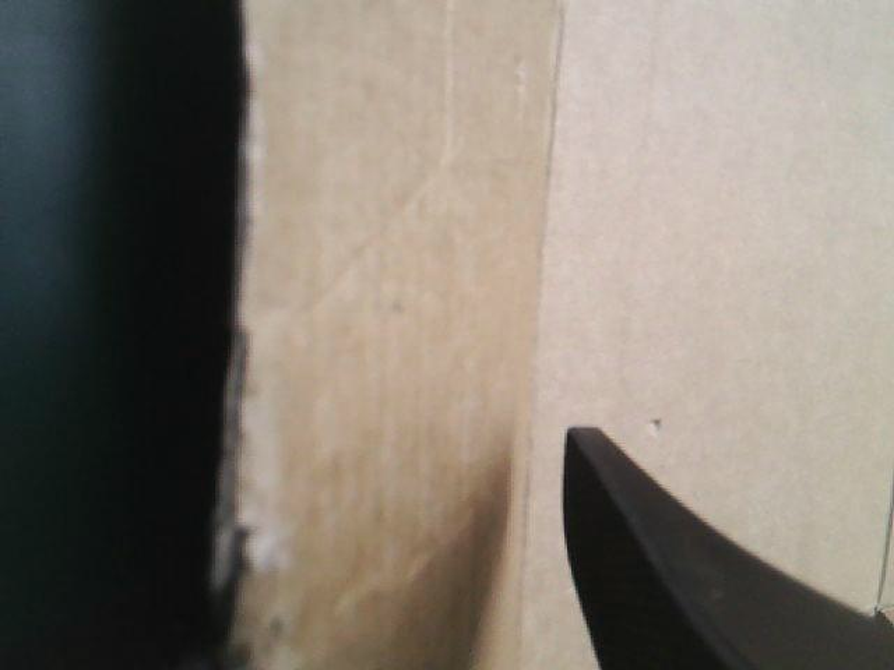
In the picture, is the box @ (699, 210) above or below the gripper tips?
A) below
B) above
B
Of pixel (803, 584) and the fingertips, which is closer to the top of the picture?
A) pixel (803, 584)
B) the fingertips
B
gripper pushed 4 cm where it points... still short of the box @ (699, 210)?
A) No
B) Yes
B
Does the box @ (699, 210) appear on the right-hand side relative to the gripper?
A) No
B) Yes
B
